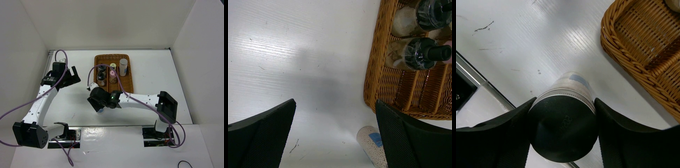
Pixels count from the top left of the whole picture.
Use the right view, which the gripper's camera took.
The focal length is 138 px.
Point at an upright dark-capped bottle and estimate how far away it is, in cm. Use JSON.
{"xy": [563, 131], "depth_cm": 10.0}
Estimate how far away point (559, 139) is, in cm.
10.1
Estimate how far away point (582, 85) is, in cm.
16.2
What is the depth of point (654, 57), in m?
0.222
